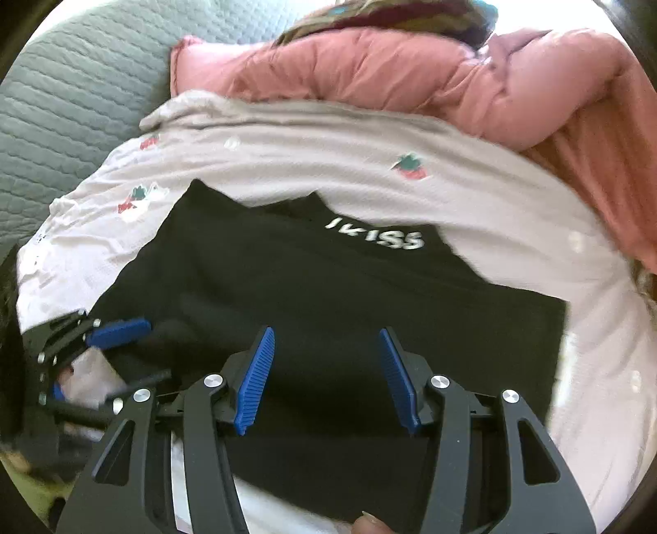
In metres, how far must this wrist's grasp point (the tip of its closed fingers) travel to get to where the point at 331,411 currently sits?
0.05

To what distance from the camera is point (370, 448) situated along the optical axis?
126 millimetres

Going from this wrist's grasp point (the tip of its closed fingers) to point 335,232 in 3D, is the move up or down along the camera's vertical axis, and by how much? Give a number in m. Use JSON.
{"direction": "up", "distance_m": 0.073}

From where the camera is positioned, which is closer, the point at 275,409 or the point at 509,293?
the point at 275,409

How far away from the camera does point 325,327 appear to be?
18.2 centimetres

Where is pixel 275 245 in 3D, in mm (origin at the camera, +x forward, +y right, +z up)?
(235, -48, 24)

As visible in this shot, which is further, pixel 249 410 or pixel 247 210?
pixel 247 210

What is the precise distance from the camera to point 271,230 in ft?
0.81

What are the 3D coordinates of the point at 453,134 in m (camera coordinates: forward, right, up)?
(0.337, 0.211, 0.225)

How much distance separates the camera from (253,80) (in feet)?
1.31

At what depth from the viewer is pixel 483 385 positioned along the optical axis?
0.484 feet

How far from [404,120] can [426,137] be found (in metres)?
0.05

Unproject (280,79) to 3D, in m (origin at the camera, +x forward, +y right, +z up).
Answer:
(0.380, -0.089, 0.369)

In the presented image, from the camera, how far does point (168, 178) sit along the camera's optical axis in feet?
1.09

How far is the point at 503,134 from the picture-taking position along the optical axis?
0.29 meters

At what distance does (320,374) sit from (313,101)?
17.90 inches

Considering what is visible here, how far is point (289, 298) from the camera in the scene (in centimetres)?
19.8

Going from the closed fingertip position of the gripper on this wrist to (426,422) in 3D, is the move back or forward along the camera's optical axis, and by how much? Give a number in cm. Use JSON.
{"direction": "back", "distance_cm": 6.7}

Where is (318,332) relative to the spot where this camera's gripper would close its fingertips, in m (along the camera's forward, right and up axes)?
(0.049, -0.007, -0.008)

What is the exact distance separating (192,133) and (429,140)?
0.48 metres

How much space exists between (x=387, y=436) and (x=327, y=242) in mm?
172

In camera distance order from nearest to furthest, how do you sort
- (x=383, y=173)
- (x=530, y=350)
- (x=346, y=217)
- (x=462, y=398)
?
(x=462, y=398) < (x=530, y=350) < (x=346, y=217) < (x=383, y=173)

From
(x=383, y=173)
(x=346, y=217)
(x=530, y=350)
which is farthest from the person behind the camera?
(x=383, y=173)

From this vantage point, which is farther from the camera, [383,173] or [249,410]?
[383,173]

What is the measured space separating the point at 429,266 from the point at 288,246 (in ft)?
0.44

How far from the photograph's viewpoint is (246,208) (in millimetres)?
274

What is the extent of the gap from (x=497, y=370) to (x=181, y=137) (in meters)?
0.65
